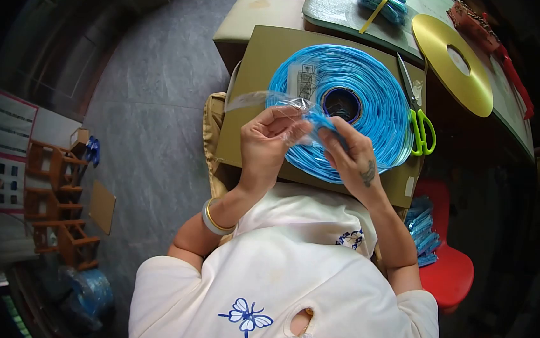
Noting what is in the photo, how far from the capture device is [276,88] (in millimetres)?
350

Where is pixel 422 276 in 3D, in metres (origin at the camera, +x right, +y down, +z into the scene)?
(0.515, 0.361, 0.432)

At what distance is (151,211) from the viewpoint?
38.98 inches

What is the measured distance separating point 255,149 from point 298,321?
7.78 inches

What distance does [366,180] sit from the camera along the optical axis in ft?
0.69

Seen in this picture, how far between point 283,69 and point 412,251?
0.42m

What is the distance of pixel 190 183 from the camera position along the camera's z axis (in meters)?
0.97

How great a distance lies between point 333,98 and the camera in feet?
1.29

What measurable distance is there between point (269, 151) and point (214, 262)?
6.35 inches

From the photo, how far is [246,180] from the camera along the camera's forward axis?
0.759 ft

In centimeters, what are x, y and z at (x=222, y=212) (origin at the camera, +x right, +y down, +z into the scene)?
(-6.5, 5.9, 25.8)

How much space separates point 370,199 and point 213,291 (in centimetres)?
21.2

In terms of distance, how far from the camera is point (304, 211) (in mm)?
343

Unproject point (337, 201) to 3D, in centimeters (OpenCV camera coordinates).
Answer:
(13.2, 6.4, 36.5)

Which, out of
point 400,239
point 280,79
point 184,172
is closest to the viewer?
point 400,239

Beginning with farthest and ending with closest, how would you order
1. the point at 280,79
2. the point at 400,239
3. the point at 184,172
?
the point at 184,172, the point at 280,79, the point at 400,239

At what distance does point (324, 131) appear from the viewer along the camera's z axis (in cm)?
23.3

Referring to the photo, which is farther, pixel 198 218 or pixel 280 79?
pixel 280 79

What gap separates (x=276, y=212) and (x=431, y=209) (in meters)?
0.56

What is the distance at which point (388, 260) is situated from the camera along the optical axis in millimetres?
282

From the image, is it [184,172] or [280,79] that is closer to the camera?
[280,79]

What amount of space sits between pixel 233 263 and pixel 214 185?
0.754 feet
